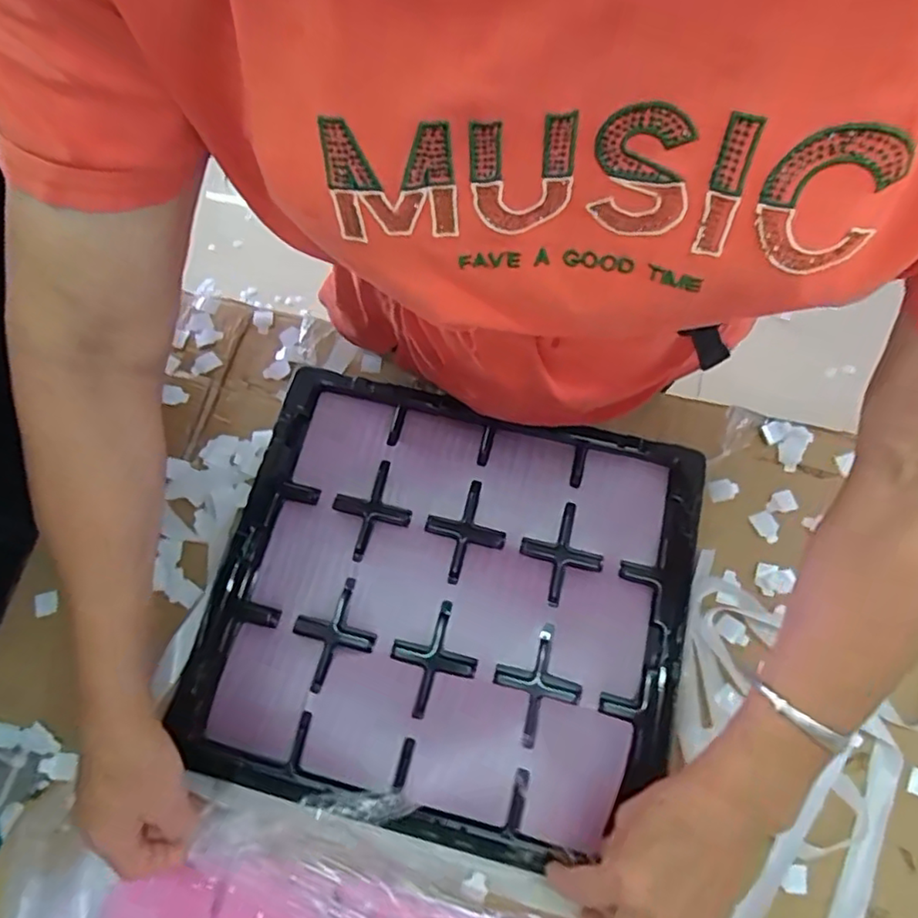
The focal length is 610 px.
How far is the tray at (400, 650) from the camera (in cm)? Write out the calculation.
Opposite edges: (214, 578), (675, 709)
Actual size ≈ 37.6 cm
Size in pixels = √((675 - 214)² + (709 - 578)²) = 479 px
Distance from the camera = focal length · actual size / size in pixels = 610 · 37.6 / 479 = 47.9 cm
